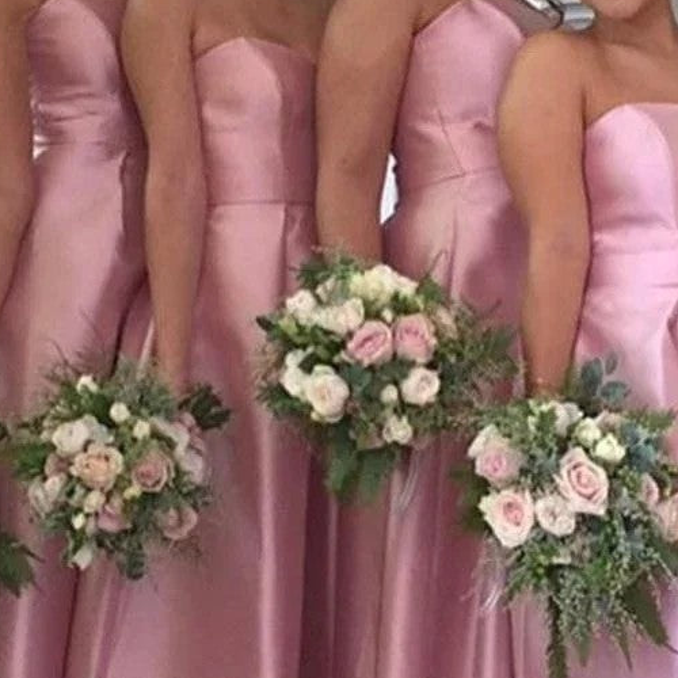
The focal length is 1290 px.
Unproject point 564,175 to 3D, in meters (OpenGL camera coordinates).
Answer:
(0.27, 0.19, -1.52)

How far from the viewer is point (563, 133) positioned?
153 cm

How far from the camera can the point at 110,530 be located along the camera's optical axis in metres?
1.52

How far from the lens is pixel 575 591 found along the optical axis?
1342 mm

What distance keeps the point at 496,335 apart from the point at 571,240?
0.47ft

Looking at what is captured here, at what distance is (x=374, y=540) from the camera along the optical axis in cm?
171

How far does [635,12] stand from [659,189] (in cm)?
23

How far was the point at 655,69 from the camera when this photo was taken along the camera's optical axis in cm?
158

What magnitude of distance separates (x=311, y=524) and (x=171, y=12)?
72cm

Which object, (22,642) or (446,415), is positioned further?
(22,642)

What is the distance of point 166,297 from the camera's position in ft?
5.51

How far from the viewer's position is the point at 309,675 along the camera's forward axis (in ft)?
5.97

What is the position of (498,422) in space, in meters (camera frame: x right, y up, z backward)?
(0.17, -0.09, -1.40)

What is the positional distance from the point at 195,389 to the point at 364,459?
0.28 m

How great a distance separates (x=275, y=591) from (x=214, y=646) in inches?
4.1

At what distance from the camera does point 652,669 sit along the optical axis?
1.49 meters

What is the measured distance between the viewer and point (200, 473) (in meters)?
1.56

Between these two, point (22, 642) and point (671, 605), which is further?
point (22, 642)

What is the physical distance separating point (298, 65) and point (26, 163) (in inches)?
15.5

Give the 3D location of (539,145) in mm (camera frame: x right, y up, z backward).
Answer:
(237, 229, -1526)
